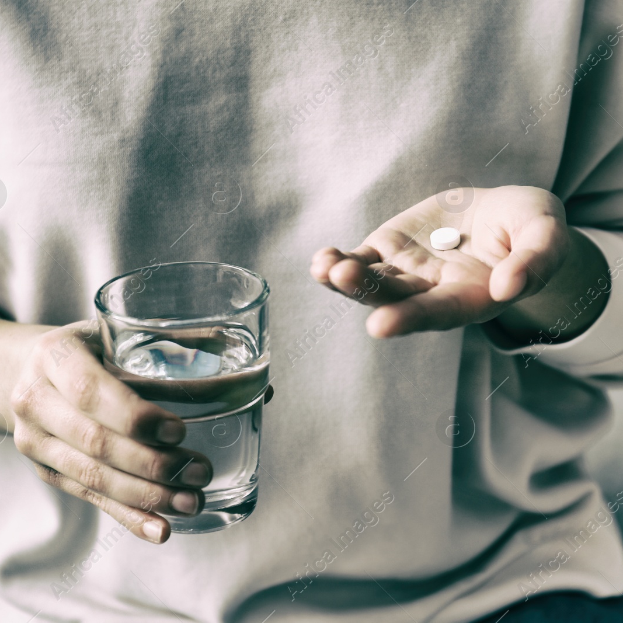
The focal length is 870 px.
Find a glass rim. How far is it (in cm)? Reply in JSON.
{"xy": [182, 320], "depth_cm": 36.6}
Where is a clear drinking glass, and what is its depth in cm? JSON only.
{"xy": [197, 368], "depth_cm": 39.2}
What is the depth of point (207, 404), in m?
0.40
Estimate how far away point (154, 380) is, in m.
0.39
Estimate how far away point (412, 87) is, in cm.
51.2
